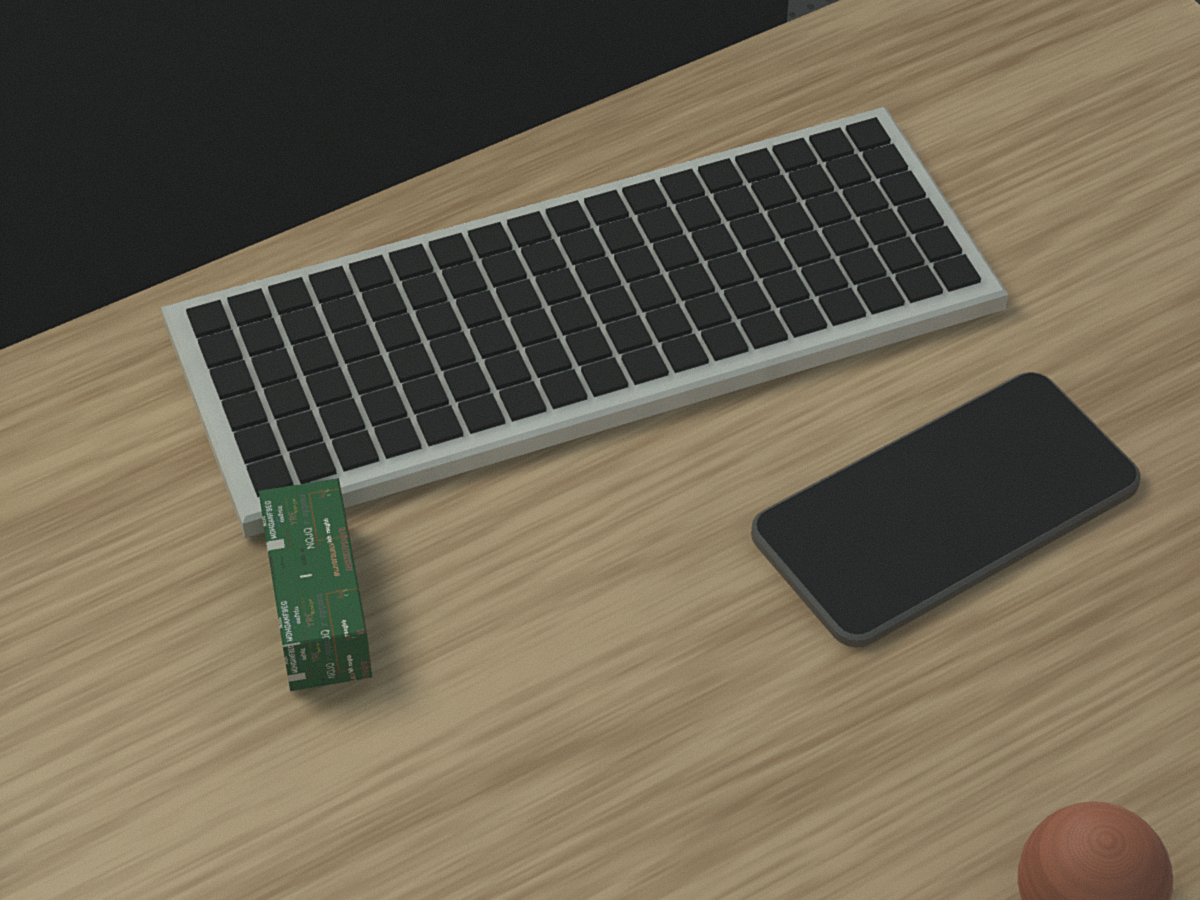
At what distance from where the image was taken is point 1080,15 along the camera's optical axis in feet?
4.228

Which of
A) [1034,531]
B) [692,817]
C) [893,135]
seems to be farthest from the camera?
[893,135]

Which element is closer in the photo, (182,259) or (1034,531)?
(1034,531)

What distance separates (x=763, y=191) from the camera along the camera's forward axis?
1.188 meters

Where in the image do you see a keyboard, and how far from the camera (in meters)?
[576,314], 1.140 meters

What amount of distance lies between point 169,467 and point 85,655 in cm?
10.1

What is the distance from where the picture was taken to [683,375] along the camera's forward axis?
1122 mm

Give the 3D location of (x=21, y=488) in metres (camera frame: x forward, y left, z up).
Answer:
(1.100, 0.248, -0.017)

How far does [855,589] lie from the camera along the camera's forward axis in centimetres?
105.8

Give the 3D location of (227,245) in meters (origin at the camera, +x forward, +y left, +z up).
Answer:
(1.583, 0.230, 0.126)

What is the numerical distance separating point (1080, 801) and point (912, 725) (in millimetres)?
72

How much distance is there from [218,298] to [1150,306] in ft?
1.384

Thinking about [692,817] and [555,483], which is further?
[555,483]

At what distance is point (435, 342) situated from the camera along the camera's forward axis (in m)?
1.130

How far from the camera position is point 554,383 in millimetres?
1115

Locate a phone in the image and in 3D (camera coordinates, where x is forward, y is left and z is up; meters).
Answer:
(943,508), at (1.084, -0.145, -0.025)

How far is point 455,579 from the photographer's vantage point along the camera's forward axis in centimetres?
107.1

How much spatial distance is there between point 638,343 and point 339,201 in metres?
0.524

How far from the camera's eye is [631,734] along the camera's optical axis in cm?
102.4
